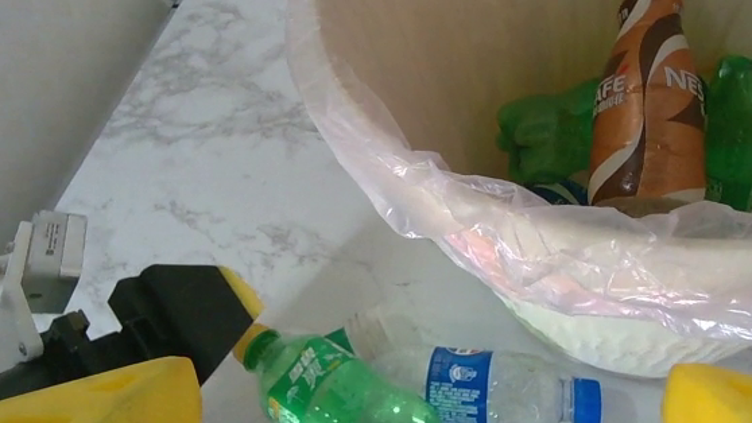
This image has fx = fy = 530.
Should the robot shift its gripper right or left to make more space between the gripper and the green bottle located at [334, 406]?
right
gripper left of the label?
Yes
Would the gripper's fingertips stop short of the label on a forward move of 10cm?
Yes
